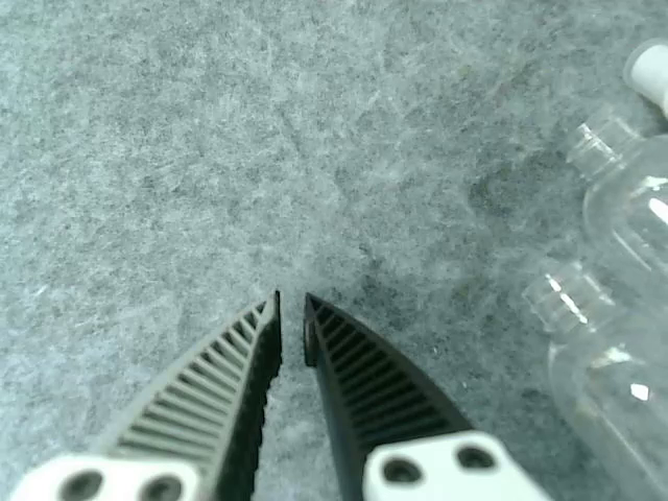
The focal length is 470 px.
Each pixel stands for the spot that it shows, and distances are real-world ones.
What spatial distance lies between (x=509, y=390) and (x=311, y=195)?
0.288ft

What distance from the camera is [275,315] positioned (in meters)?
0.123

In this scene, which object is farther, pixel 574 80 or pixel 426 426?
pixel 574 80

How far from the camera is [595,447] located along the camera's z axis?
0.140 metres

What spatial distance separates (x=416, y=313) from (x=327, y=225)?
4.1 centimetres

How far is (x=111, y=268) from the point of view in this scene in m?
0.159

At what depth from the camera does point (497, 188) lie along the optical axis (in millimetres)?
153

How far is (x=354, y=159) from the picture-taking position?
157 millimetres

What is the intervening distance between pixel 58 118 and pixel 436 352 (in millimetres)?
152

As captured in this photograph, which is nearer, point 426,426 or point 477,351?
point 426,426

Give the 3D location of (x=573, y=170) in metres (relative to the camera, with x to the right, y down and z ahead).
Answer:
(0.077, -0.027, 0.152)

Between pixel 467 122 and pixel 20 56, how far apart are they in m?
0.161

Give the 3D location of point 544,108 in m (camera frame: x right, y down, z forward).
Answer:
(0.069, -0.048, 0.155)

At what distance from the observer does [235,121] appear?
0.162 m

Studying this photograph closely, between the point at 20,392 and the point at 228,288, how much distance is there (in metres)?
0.076

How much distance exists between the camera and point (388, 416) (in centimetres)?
8.9

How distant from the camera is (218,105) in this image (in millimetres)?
163

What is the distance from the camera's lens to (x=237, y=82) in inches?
6.43

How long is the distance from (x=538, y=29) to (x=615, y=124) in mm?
41

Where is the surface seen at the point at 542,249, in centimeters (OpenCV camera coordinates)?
(6.7, -0.1, 15.0)
